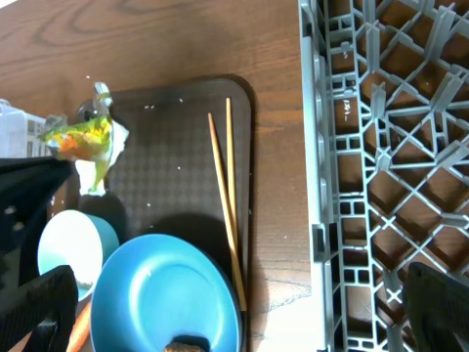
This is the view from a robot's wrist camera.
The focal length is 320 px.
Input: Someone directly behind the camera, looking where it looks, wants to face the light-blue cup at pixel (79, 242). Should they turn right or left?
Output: left
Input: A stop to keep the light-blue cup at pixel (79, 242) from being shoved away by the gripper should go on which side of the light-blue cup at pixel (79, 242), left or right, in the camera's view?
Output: left
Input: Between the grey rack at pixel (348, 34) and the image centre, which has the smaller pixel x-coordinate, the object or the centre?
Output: the centre
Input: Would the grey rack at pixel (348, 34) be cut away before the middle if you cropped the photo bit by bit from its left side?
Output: no
